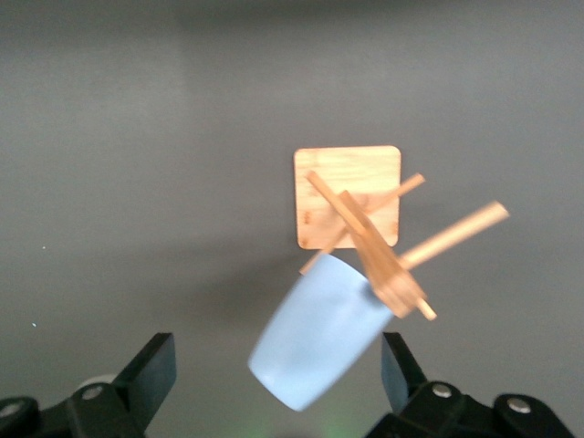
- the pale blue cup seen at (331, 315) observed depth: 25.8cm
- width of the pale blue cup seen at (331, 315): 7.1cm
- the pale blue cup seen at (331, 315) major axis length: 10.6cm
